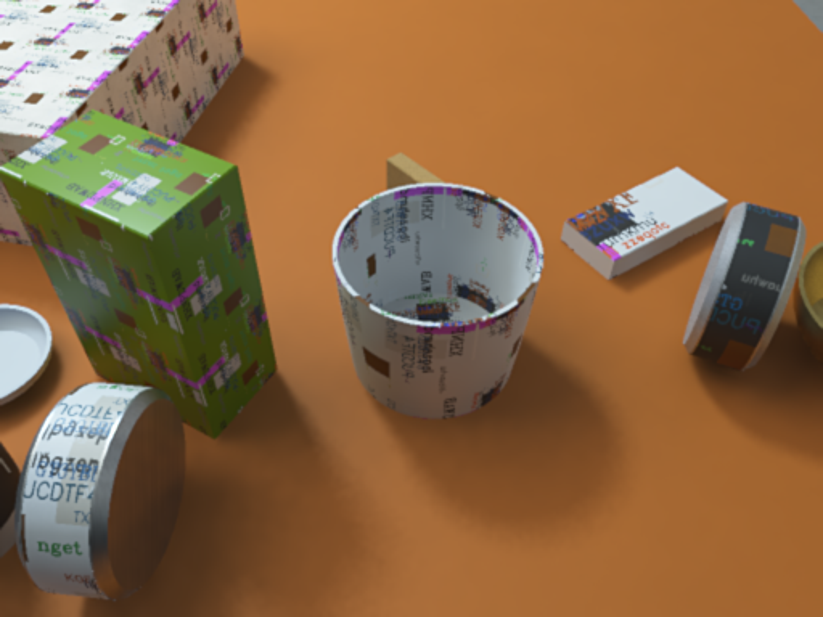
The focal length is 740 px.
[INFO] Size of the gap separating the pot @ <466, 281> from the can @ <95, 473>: 3.5 inches
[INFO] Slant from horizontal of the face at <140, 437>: 90 deg
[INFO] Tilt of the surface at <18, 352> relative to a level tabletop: 0 deg
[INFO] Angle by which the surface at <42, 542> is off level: 58 deg
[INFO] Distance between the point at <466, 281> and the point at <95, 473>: 9.1 inches
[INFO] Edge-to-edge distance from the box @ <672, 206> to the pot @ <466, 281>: 3.0 inches
